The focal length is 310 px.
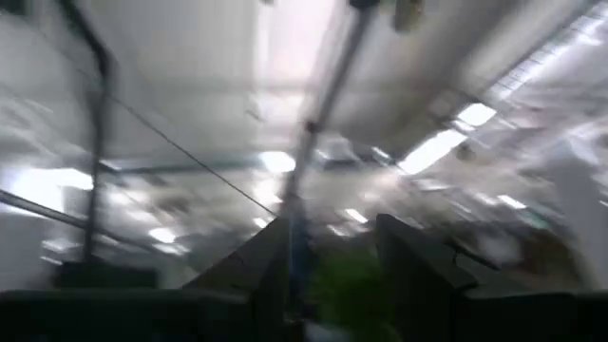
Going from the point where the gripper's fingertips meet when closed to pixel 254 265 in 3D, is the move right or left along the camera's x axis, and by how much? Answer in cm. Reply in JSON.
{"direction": "left", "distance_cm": 2.2}

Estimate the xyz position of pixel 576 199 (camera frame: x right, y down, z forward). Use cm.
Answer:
(193.1, 19.4, 217.3)

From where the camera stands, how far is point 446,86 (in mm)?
1738

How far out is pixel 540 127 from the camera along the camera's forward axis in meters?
2.008

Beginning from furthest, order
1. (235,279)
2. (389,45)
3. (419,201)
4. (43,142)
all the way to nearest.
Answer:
(419,201)
(43,142)
(389,45)
(235,279)

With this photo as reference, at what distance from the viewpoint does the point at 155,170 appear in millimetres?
2325

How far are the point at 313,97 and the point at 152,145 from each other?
1.147 meters

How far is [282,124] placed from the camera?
2.010 m

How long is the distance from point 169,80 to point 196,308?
179.1cm

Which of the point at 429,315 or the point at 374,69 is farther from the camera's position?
the point at 374,69

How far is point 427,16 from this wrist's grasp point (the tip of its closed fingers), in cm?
150.9

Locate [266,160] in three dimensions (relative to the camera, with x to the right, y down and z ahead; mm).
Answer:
(-292, -96, 2367)

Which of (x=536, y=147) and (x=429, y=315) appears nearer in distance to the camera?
(x=429, y=315)

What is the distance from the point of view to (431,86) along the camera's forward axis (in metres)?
1.736

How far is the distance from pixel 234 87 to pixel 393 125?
105.6 cm

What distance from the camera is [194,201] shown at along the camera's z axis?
8.912ft

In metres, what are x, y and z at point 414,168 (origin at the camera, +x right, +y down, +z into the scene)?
(0.890, -0.033, 2.495)

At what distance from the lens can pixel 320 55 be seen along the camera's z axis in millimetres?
1538

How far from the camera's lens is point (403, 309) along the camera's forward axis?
83 mm

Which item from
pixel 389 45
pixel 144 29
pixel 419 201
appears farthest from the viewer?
pixel 419 201

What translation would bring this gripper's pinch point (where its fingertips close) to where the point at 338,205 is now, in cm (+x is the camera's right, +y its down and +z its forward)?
(32.6, 30.8, 294.6)

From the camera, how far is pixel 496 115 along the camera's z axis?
1.921 meters

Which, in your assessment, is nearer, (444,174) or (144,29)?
(144,29)

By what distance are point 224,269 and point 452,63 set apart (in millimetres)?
1802

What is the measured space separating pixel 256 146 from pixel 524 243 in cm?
244.3

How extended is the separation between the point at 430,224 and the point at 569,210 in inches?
46.82

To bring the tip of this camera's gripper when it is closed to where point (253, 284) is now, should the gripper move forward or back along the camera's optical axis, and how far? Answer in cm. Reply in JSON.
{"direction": "back", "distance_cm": 4.9}
